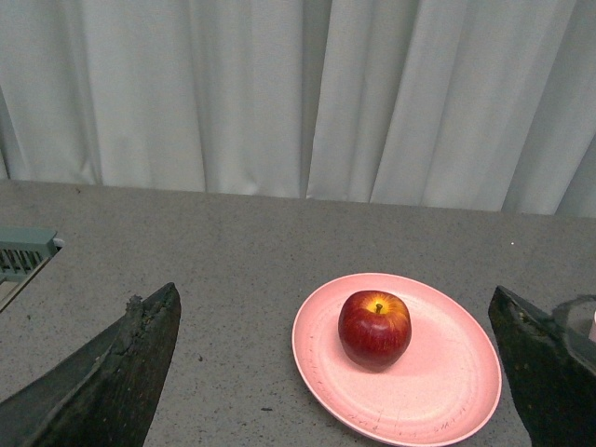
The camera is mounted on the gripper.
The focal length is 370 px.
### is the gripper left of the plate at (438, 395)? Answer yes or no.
yes

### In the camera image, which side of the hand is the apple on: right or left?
right

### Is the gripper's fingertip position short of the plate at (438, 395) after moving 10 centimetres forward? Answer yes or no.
yes

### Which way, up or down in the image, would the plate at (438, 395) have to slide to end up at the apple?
up

